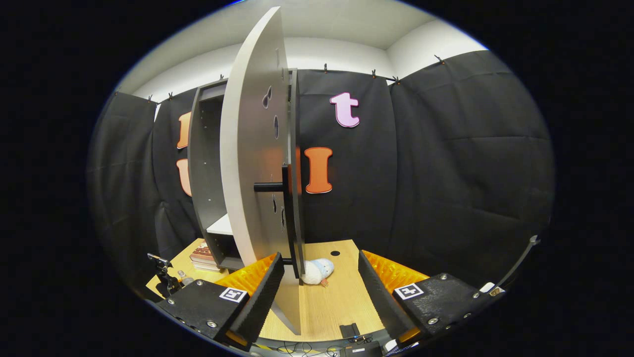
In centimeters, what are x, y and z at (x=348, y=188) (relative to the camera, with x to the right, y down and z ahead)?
(20.9, 4.9, 106.3)

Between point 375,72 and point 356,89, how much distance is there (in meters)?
0.339

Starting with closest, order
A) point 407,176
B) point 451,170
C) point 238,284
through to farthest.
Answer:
1. point 238,284
2. point 451,170
3. point 407,176

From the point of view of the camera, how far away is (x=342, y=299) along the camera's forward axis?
47.8 centimetres

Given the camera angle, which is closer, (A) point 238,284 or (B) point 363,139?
(A) point 238,284

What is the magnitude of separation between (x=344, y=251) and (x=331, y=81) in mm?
1344

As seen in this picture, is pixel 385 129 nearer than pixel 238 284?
No

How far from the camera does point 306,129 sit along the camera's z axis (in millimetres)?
983

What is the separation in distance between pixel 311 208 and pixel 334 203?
0.163 m

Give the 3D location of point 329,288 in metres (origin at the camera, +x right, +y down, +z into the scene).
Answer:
(0.049, 0.537, 0.562)

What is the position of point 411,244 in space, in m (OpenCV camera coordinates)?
(0.627, 0.469, 0.855)

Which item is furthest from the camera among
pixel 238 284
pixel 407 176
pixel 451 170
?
pixel 407 176

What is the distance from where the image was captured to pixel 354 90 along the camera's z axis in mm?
961

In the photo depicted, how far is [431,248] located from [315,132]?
110.7 cm

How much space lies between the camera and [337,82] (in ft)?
3.111

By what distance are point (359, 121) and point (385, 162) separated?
0.366 m

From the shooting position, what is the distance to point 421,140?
77.8 cm

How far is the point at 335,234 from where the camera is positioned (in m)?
1.118

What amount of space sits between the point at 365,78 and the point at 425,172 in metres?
0.906

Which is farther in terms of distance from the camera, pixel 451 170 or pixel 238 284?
pixel 451 170

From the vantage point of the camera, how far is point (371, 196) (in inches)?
42.10

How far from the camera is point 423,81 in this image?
0.617m

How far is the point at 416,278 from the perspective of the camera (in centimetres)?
7.3
